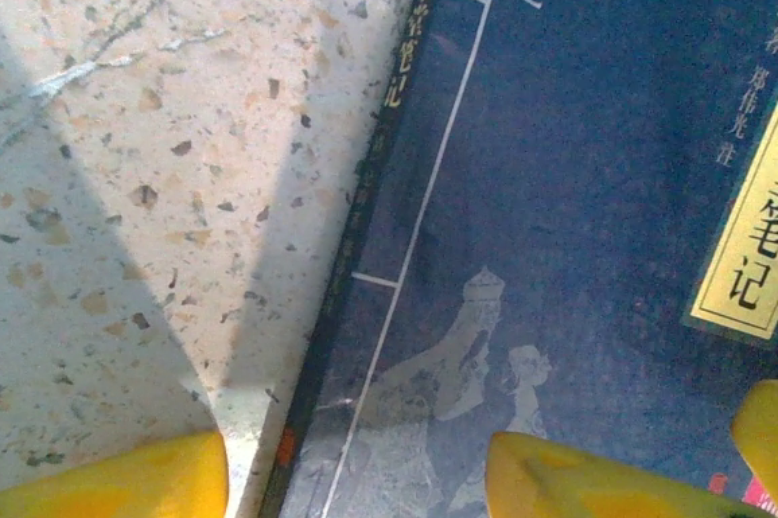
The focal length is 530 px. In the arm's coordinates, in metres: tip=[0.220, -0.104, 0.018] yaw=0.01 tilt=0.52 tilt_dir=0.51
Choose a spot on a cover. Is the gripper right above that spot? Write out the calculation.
Cover: at (521, 213)
Going straight down, the gripper lands at: (347, 451)
Offset right in the picture ≈ 0.034 m
Offset up in the picture ≈ 0.042 m
Picture right, in the arm's axes = (cos(yaw), sin(yaw)) = (cos(0.01), sin(0.01)) = (1.000, 0.010)
Picture up, in the arm's axes = (-sin(yaw), cos(yaw)) = (-0.010, 1.000)
Move = offset right × picture right + offset up × picture up = 0.034 × (1.000, 0.010) + 0.042 × (-0.010, 1.000) = (0.034, 0.042) m
New position = tip + move = (0.220, -0.104) + (0.034, 0.042) = (0.254, -0.062) m
Length of the move = √(0.034² + 0.042²) = 0.054 m
Lined up (within 0.02 m)? 0.054 ≥ 0.02, so no
